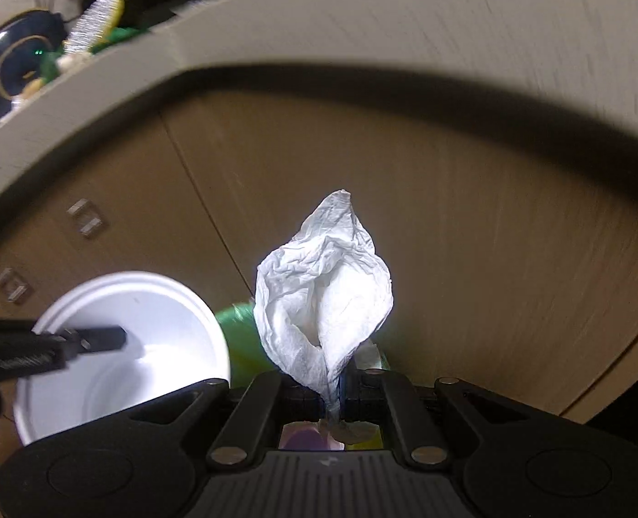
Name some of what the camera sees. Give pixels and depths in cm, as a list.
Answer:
- crumpled tissue [325, 295]: 9.4 cm

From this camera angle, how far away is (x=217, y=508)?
0.04 metres

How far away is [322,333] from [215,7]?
0.704 ft

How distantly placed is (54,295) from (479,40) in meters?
0.43

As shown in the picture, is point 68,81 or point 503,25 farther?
point 68,81

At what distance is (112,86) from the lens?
23.9cm

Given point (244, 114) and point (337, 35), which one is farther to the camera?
point (244, 114)

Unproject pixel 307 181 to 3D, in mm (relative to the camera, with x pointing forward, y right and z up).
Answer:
(284, -10, 66)

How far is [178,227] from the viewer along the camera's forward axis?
1.212 ft

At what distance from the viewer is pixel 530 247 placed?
15.3 centimetres

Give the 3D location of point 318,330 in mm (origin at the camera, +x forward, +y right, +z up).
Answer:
(93, 0, -20)

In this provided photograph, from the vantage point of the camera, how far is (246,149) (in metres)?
0.32

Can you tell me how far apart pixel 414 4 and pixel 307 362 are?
0.440 ft

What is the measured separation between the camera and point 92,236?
0.991 feet

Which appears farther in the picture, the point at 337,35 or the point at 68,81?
the point at 68,81

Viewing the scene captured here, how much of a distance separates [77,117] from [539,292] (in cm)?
38.0

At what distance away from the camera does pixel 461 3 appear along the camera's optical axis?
0.09 metres

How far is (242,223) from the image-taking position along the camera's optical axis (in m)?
0.41
